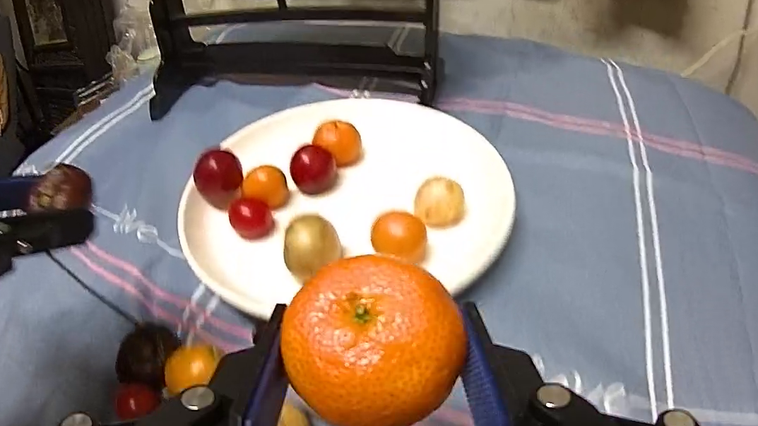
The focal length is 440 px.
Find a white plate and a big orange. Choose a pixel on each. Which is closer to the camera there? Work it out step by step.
White plate: at (412, 143), depth ~ 39.3 cm
Big orange: at (374, 335), depth ~ 9.0 cm
Compare the depths: 9.0 < 39.3
Answer: big orange
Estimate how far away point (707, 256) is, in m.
0.273
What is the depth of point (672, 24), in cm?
80.9
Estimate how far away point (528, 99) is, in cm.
45.1
